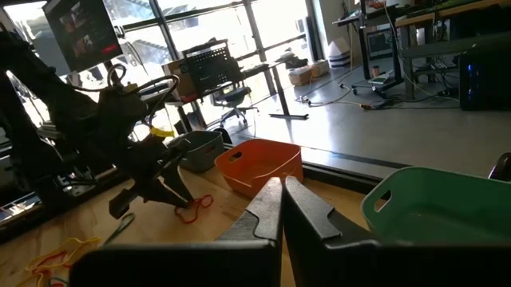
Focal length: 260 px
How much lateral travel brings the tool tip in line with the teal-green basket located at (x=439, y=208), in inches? 7.2 inches to the right
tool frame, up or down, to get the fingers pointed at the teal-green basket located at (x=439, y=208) down
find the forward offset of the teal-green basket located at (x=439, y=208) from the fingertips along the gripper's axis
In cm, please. approximately 14.0 centimetres
